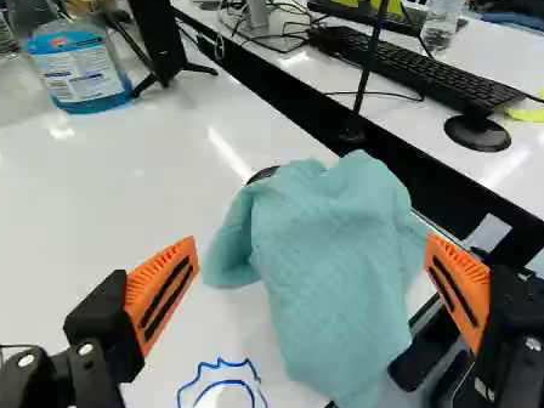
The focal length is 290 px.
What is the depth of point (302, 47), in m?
0.638
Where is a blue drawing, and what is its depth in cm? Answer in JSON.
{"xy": [222, 404], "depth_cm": 19.8}
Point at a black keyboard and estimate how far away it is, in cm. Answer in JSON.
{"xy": [468, 94], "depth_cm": 43.9}
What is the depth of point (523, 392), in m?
0.089
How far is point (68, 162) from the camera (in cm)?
37.6
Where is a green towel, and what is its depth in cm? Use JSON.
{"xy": [333, 239], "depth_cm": 20.8}
